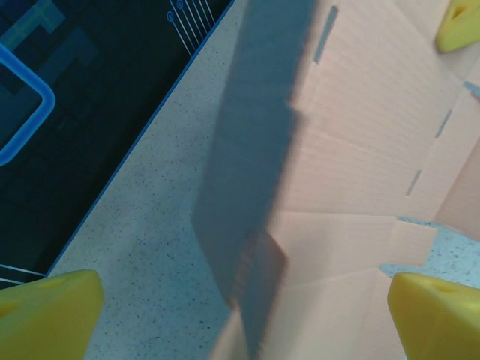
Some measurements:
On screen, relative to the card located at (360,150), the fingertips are lower.
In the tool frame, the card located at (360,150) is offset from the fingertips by 5.7 centimetres right, 2.0 centimetres up and 6.9 centimetres forward.
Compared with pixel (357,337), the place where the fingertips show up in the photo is higher.
